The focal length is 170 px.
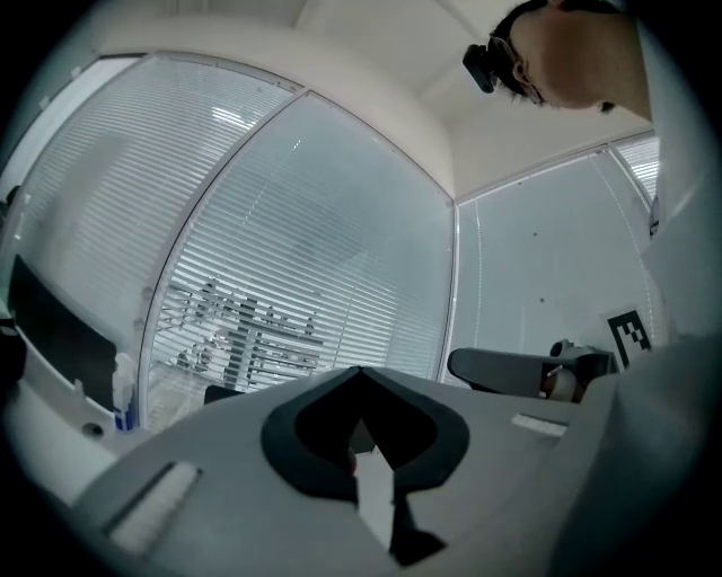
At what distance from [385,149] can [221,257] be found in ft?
3.016

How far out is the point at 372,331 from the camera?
623 mm

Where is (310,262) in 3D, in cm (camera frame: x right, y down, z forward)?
(-16.0, -7.6, 52.3)

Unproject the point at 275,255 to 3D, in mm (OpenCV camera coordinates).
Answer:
(-252, -91, 468)

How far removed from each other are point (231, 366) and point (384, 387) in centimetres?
49.5

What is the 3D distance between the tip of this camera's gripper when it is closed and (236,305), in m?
0.451

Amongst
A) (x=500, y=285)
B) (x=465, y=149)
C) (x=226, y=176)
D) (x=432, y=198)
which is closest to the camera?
(x=226, y=176)

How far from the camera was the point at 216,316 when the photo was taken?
368 millimetres

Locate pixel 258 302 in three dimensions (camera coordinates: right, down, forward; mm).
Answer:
(-286, 47, 433)

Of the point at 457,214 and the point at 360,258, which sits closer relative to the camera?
the point at 360,258

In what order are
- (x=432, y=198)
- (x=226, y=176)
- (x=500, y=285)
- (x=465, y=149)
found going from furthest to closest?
(x=465, y=149) → (x=432, y=198) → (x=500, y=285) → (x=226, y=176)

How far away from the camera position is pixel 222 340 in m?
0.369

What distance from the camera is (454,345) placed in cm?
83.6

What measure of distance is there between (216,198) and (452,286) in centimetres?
114.2

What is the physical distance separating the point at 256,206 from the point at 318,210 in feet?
0.665

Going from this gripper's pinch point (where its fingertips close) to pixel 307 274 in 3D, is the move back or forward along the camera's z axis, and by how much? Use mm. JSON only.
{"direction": "forward", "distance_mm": 404}

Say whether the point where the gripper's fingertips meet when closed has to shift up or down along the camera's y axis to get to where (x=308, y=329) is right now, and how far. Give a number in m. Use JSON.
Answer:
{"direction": "down", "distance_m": 0.081}

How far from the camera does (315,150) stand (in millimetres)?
557

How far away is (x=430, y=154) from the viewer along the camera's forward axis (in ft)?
3.384

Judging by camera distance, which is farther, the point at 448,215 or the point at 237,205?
the point at 448,215

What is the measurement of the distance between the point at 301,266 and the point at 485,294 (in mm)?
886

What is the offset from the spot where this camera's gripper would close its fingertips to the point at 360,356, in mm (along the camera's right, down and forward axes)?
(-11, 202, 475)

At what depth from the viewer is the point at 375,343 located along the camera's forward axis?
0.623 metres

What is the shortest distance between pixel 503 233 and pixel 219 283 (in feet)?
4.165

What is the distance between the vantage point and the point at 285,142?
1.623 ft

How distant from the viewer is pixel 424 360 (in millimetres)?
769

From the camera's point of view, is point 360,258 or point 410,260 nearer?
point 360,258
